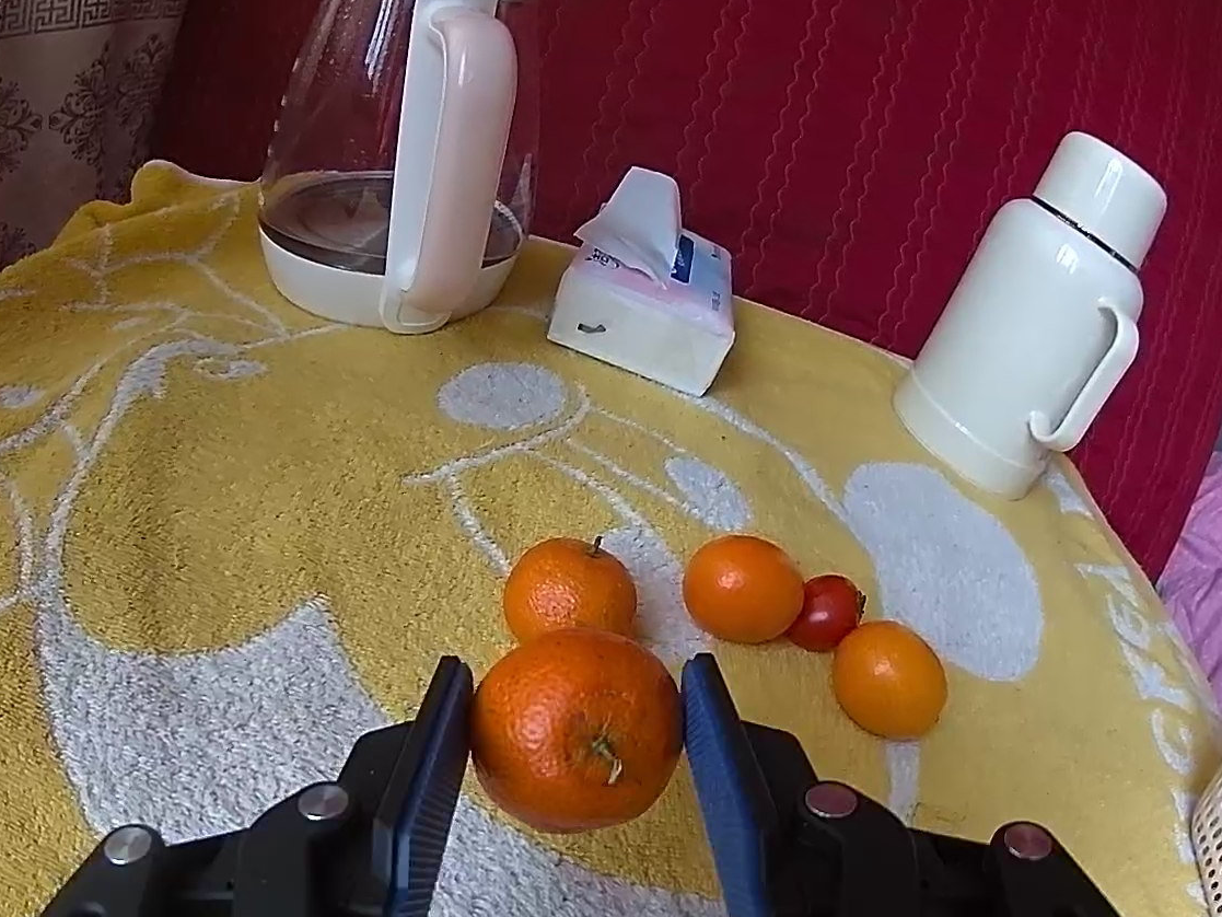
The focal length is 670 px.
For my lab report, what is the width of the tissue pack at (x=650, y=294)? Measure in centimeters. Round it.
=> It's about 9 centimeters across.
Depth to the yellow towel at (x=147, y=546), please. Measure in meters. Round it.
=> The camera is 0.18 meters from the yellow towel at (x=147, y=546).
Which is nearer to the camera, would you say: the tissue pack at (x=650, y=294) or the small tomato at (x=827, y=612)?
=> Closer: the small tomato
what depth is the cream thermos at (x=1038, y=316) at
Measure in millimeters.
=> I'd estimate 328 millimeters.
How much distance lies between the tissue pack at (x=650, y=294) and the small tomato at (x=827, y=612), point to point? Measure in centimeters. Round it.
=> roughly 18 centimeters
